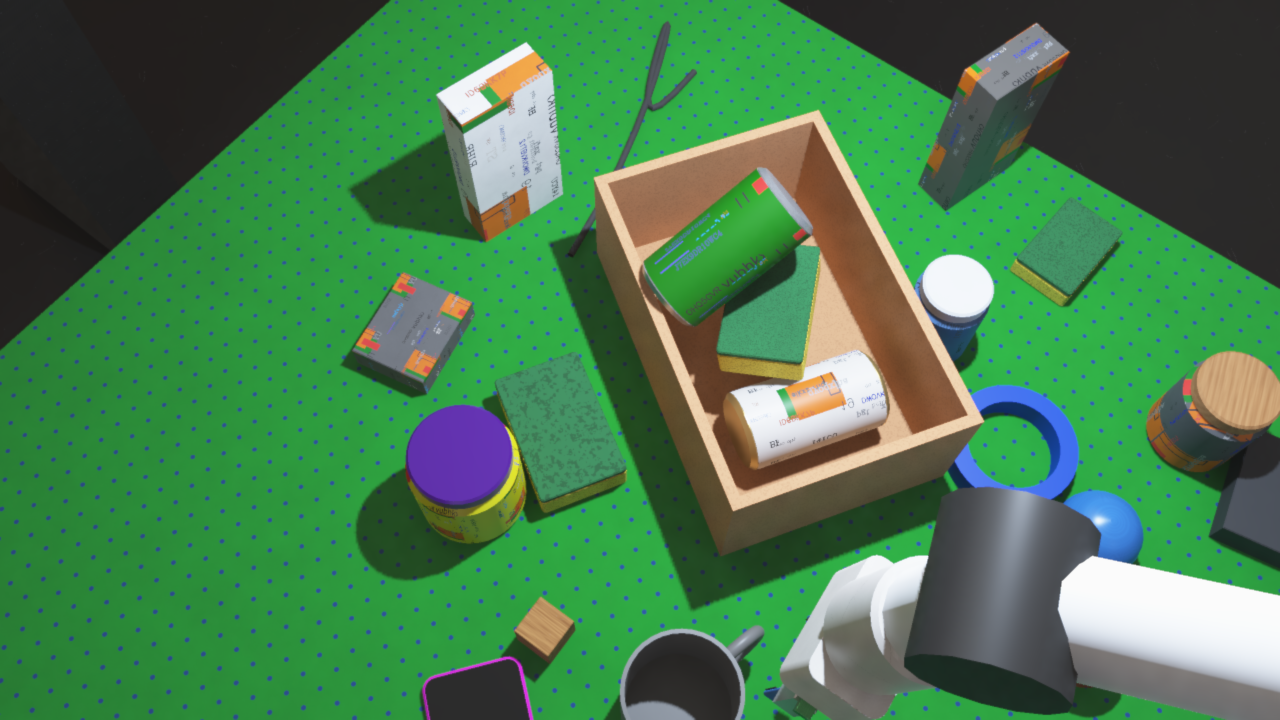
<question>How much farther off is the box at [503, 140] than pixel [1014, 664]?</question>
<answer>463 millimetres more distance.</answer>
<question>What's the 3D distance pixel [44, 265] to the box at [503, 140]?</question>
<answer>Around 1456 millimetres.</answer>
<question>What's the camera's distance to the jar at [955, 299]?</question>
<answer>It's roughly 917 millimetres from the lens.</answer>
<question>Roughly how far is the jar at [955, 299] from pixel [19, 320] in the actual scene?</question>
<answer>approx 1714 millimetres</answer>
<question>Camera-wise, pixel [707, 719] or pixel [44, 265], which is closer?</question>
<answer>Pixel [707, 719] is closest.</answer>
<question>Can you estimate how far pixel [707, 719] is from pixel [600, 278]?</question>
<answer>They're about 392 millimetres apart.</answer>
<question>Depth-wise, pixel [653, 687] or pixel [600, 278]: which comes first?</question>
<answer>Pixel [653, 687], I think.</answer>
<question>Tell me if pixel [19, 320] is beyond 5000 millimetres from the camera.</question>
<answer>no</answer>
